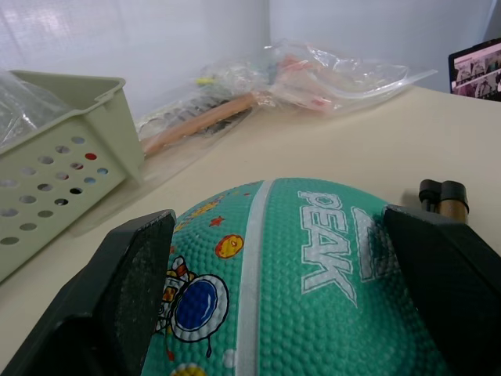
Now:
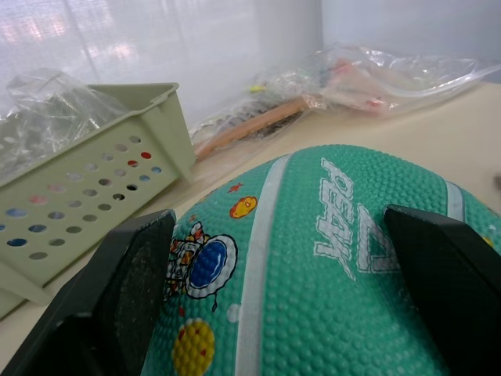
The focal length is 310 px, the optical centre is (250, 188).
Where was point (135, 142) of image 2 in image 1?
[78, 142]
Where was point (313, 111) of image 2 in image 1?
[262, 108]
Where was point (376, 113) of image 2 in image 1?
[322, 112]
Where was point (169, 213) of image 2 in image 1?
on the gripper
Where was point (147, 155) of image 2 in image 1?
[92, 156]
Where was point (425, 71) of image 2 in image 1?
[365, 75]
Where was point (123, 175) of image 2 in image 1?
[65, 179]
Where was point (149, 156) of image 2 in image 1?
[95, 157]
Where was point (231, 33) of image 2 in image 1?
[177, 20]
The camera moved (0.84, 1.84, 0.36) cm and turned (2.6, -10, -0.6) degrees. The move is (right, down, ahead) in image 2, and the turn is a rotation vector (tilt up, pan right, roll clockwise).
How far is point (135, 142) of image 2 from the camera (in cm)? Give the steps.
In image 1: (78, 142)
Lens distortion: small
Without the rotation = (78, 142) rotated by (-2.6, 10, 0.6) degrees = (144, 158)
Parallax in y = 158 − 142 = 16 px
Pixels from centre = 158 − 188 = -30 px
Depth = (focal length × move down − pixels from centre × move ahead) / parallax = (310 × 1.84 − (-30) × 0.36) / 16 = (570.4 − (-10.8)) / 16 = 581.2 / 16 = 36.3 cm
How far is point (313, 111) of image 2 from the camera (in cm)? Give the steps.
In image 1: (262, 108)
Lens distortion: small
Without the rotation = (262, 108) rotated by (-2.6, 10, 0.6) degrees = (317, 122)
Parallax in y = 122 − 111 = 11 px
Pixels from centre = 122 − 188 = -66 px
Depth = (focal length × move down − pixels from centre × move ahead) / parallax = (310 × 1.84 − (-66) × 0.36) / 11 = (570.4 − (-23.76)) / 11 = 594.16 / 11 = 54.0 cm
